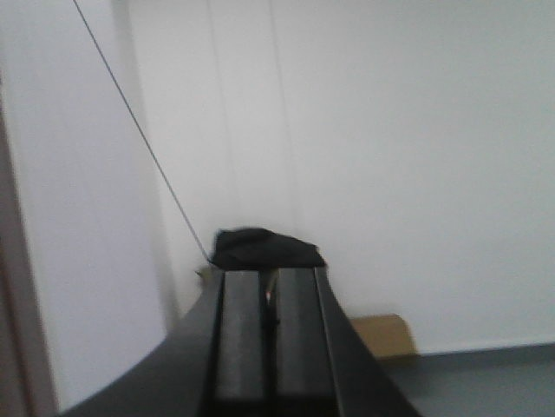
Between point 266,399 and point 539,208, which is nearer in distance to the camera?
point 266,399

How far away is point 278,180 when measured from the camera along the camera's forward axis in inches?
92.61

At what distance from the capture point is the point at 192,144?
2.38 metres

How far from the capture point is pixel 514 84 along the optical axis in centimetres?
225.5

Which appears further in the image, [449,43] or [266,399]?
[449,43]

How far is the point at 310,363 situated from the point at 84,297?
2.00 m

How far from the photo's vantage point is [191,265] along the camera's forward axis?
2.39 meters

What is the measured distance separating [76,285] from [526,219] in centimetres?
224.0

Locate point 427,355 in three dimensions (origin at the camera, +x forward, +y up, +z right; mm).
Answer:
(2327, -897, 860)

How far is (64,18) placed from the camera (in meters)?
1.77

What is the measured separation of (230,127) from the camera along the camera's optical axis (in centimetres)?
236.0

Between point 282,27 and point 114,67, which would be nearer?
point 114,67

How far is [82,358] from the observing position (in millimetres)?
1884

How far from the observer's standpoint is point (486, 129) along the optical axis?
2268 millimetres

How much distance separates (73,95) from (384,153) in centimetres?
154.0

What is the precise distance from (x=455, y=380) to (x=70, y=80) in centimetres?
235.3

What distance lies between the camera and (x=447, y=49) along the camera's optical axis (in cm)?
227.4

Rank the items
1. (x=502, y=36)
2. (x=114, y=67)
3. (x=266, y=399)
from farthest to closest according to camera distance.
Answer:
(x=502, y=36) > (x=114, y=67) > (x=266, y=399)

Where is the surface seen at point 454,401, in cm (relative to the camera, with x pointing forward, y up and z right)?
(204.8, -100.8, 88.9)

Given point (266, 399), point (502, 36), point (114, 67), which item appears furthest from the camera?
point (502, 36)

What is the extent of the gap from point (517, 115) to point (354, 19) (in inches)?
39.09

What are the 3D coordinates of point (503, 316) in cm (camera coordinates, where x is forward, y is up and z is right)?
(230.0, -67.8, 125.7)

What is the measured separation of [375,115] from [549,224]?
1.07 metres
